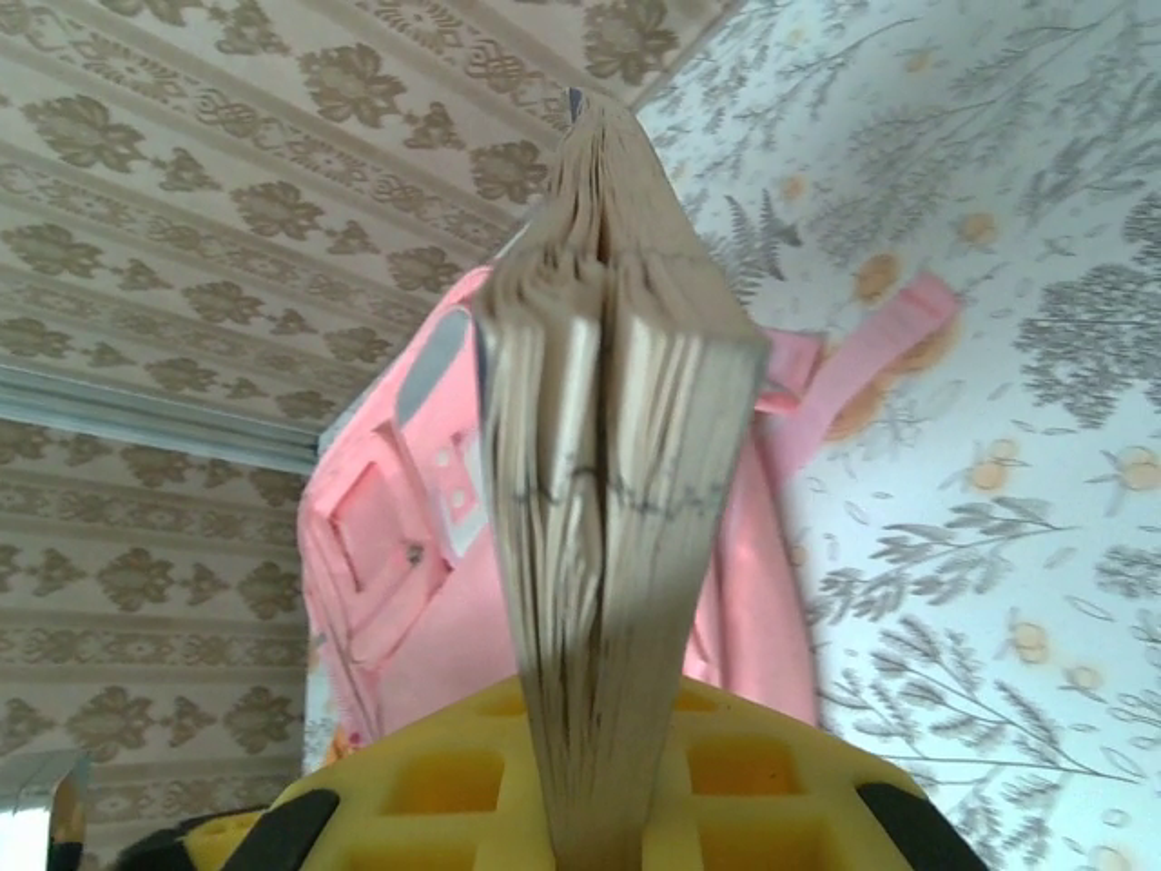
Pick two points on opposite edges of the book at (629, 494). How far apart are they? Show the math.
Physical span ≈ 1.8 cm
Edge pixels: (482, 457), (720, 517)
Apparent span = √((720 − 482)² + (517 − 457)²) = 245 px
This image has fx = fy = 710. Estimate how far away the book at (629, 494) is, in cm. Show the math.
Depth = focal length × physical span ÷ apparent span = 710 × 1.8 ÷ 245 = 5.2 cm
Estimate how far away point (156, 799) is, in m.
0.67
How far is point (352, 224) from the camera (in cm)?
60.7
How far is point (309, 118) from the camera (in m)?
0.51
